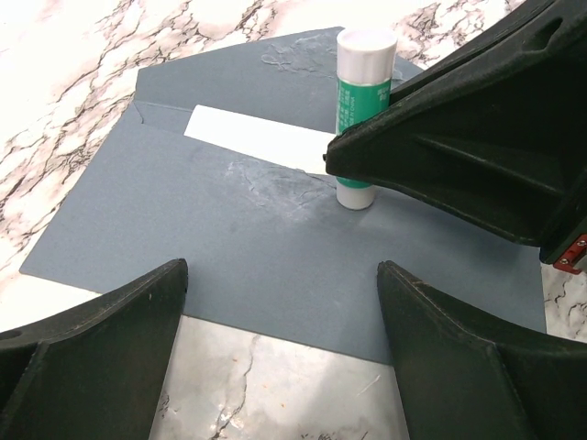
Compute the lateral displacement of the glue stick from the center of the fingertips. right 2.8 cm
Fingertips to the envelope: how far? approx. 0.8 cm
